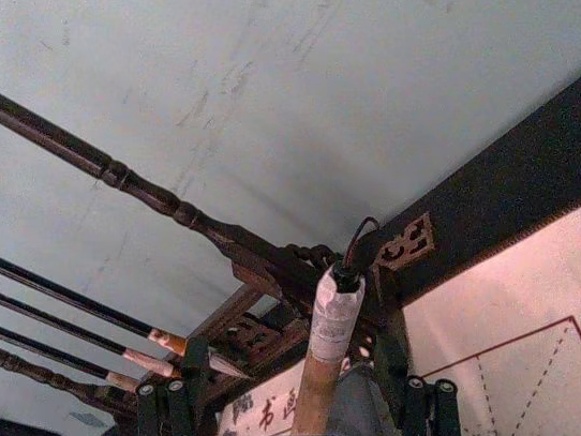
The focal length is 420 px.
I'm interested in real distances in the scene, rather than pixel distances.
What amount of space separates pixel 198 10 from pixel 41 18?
0.351 ft

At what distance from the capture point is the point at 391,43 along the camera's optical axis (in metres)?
0.27

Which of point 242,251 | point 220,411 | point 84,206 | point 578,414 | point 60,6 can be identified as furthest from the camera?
point 220,411

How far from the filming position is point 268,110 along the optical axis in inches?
12.00

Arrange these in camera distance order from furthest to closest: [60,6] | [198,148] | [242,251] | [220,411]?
[220,411] > [198,148] > [60,6] > [242,251]

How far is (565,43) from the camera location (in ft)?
0.85

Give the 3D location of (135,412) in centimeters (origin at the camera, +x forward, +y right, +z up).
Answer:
(37.9, -14.2, -17.9)

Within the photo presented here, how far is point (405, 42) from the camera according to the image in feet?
0.87

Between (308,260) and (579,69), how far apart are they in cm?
20.8

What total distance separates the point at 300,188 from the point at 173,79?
0.13 meters

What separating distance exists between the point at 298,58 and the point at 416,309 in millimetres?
182

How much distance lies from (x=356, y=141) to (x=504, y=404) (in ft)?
0.63

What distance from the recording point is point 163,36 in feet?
0.89

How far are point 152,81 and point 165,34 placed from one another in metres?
0.04

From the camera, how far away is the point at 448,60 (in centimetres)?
27.1

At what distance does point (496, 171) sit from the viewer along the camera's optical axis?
283 millimetres

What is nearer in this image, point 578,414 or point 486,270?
point 578,414

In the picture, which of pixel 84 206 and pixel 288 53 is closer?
pixel 288 53

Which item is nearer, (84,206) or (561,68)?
(561,68)

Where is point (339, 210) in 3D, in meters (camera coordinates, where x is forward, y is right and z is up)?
(0.366, 0.042, 0.007)

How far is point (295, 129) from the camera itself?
31.4cm

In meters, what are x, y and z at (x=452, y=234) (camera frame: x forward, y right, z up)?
(0.288, 0.109, -0.011)

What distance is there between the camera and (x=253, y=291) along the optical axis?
10.06 inches
